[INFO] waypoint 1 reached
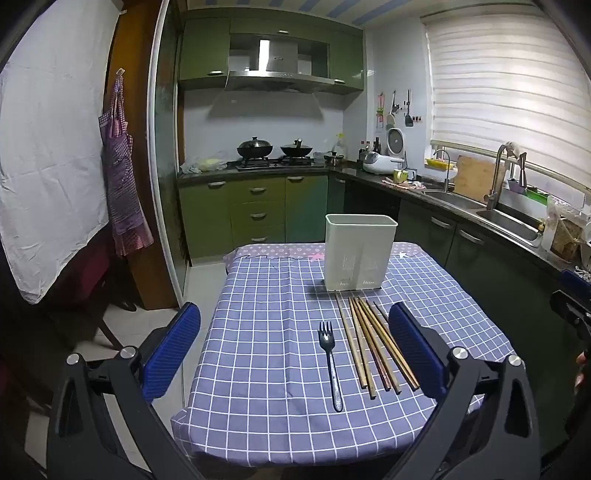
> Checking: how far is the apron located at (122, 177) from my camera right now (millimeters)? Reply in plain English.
Maybe 875 mm.
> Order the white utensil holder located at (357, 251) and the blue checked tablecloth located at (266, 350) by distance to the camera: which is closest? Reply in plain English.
The blue checked tablecloth, I think.
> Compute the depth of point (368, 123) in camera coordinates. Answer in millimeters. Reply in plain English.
Somewhere near 1941 mm.
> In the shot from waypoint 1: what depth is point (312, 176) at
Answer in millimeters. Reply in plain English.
Point (312, 176) sits about 1896 mm away.
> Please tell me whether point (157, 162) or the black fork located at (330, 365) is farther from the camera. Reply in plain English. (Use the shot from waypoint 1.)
It's point (157, 162).
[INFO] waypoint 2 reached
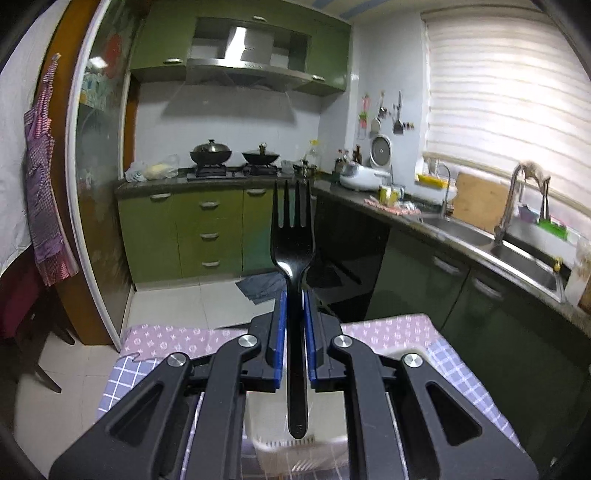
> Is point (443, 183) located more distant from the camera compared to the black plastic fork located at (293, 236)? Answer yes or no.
Yes
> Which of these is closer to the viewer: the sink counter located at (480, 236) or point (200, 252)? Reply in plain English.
Going with the sink counter located at (480, 236).
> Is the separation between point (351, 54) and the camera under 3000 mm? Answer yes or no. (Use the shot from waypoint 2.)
Yes
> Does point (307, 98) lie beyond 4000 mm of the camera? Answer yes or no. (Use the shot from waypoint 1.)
No
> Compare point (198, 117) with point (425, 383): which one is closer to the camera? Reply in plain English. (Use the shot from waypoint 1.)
Point (425, 383) is nearer the lens.
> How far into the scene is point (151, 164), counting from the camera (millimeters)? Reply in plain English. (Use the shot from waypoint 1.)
Roughly 957 mm from the viewpoint.
